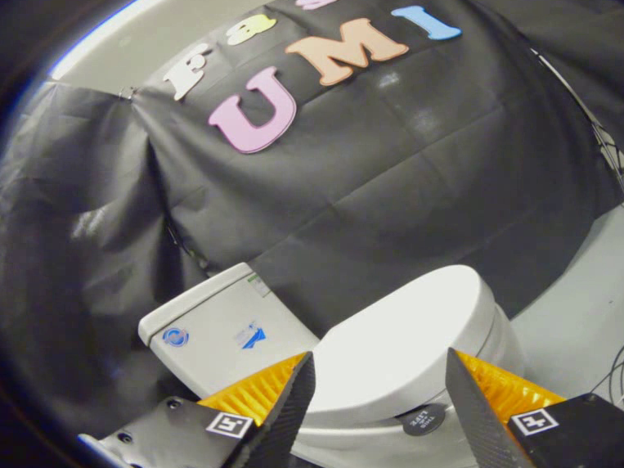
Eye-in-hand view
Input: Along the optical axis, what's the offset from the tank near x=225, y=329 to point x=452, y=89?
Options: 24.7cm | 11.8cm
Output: 11.8cm
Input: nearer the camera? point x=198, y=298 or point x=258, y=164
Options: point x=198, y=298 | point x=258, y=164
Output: point x=198, y=298
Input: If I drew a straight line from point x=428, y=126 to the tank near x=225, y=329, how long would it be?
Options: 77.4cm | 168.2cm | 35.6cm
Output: 77.4cm
